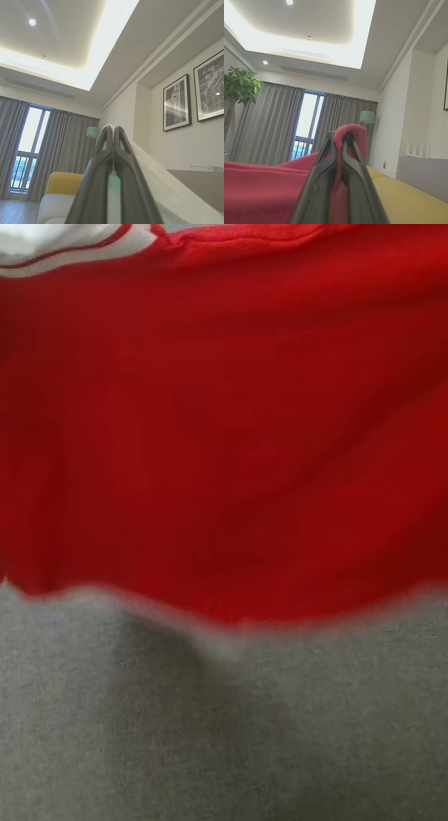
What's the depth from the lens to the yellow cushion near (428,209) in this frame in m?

0.61 m.

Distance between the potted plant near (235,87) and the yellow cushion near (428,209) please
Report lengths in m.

3.41 m.

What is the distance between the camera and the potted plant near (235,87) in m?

3.14 m.

